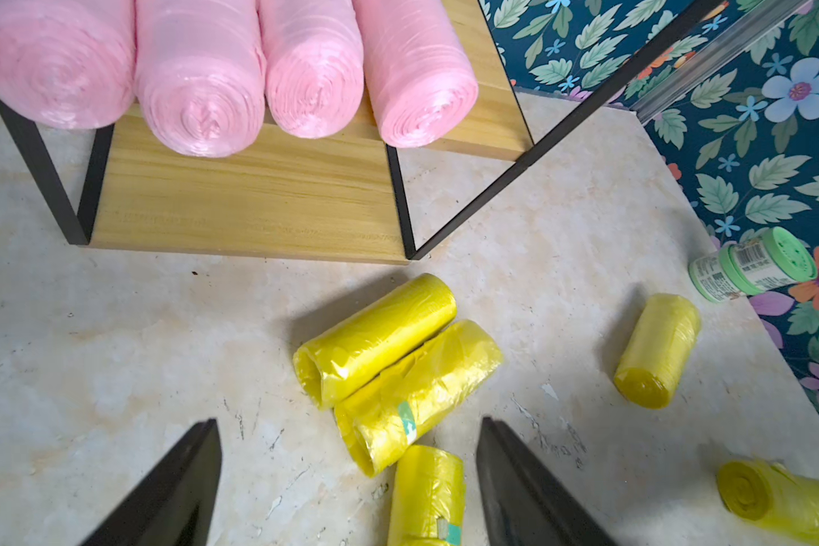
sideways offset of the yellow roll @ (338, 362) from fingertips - left: 1.3 centimeters
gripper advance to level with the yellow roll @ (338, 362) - 14.1 centimeters
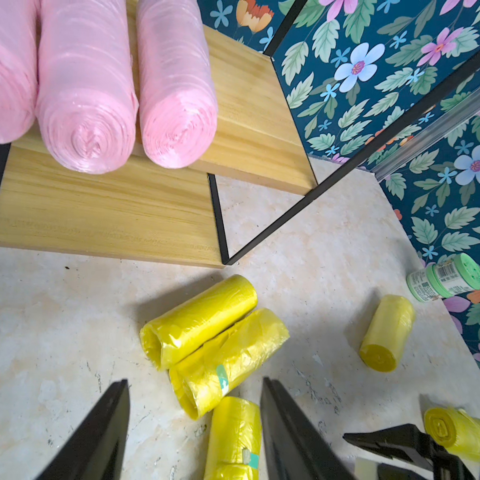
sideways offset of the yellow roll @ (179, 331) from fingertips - left: 2.1 centimeters
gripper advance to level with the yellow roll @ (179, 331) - 14.0 centimeters
